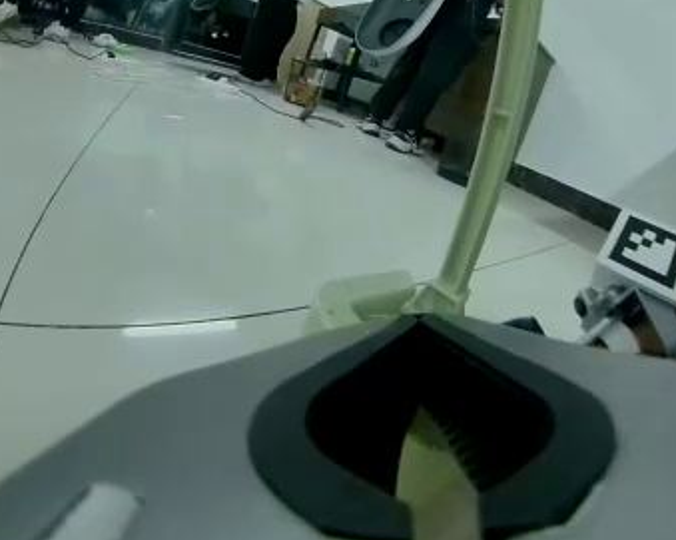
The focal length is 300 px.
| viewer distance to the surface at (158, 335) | 22 centimetres. |
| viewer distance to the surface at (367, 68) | 198 centimetres. |
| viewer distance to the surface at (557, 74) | 103 centimetres. |
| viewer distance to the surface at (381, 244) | 44 centimetres. |
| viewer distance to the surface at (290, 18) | 171 centimetres. |
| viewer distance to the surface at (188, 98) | 89 centimetres. |
